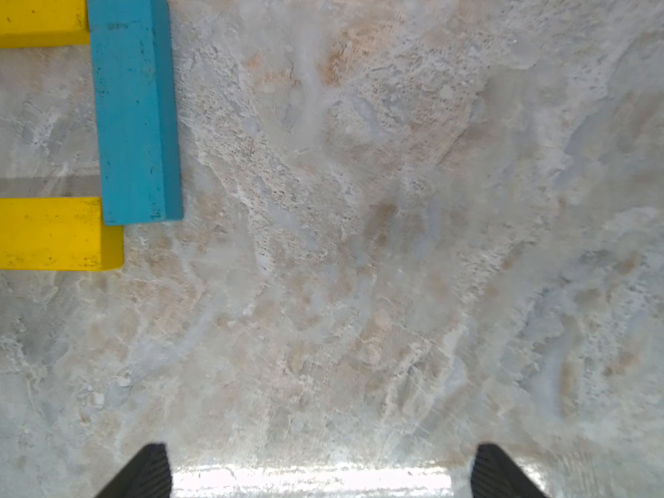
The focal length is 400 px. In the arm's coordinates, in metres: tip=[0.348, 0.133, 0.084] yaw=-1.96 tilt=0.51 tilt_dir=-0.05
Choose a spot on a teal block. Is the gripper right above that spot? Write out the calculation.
Teal block: at (128, 14)
Where the gripper would land: (360, 371)
Gap right in the image ≈ -0.093 m
Gap up in the image ≈ 0.136 m
Image right, in the arm's axes = (cos(yaw), sin(yaw)) = (cos(-1.96), sin(-1.96)) = (-0.379, -0.925)
Image up, in the arm's axes = (-sin(yaw), cos(yaw)) = (0.925, -0.379)
Move = gap right × image right + gap up × image up = -0.093 × (-0.379, -0.925) + 0.136 × (0.925, -0.379) = (0.161, 0.034) m
Goal = tip + move = (0.348, 0.133) + (0.161, 0.034) = (0.509, 0.167) m
Distance to move = √(0.161² + 0.034²) = 0.165 m
Lined up (within 0.02 m)? 0.165 ≥ 0.02, so no
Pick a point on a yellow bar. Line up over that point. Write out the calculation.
Yellow bar: at (16, 233)
Where the gripper would land: (360, 371)
Gap right in the image ≈ -0.150 m
Gap up in the image ≈ 0.052 m
Image right, in the arm's axes = (cos(yaw), sin(yaw)) = (cos(-1.96), sin(-1.96)) = (-0.379, -0.925)
Image up, in the arm's axes = (-sin(yaw), cos(yaw)) = (0.925, -0.379)
Move = gap right × image right + gap up × image up = -0.150 × (-0.379, -0.925) + 0.052 × (0.925, -0.379) = (0.105, 0.119) m
Goal = tip + move = (0.348, 0.133) + (0.105, 0.119) = (0.453, 0.252) m
Distance to move = √(0.105² + 0.119²) = 0.159 m
Lined up to begin with (within 0.02 m)? 0.159 ≥ 0.02, so no
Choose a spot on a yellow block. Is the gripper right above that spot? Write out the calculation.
Yellow block: at (16, 3)
Where the gripper would land: (360, 371)
Gap right in the image ≈ -0.148 m
Gap up in the image ≈ 0.144 m
Image right, in the arm's axes = (cos(yaw), sin(yaw)) = (cos(-1.96), sin(-1.96)) = (-0.379, -0.925)
Image up, in the arm's axes = (-sin(yaw), cos(yaw)) = (0.925, -0.379)
Move = gap right × image right + gap up × image up = -0.148 × (-0.379, -0.925) + 0.144 × (0.925, -0.379) = (0.189, 0.082) m
Goal = tip + move = (0.348, 0.133) + (0.189, 0.082) = (0.537, 0.215) m
Distance to move = √(0.189² + 0.082²) = 0.206 m
Lined up (within 0.02 m)? 0.206 ≥ 0.02, so no
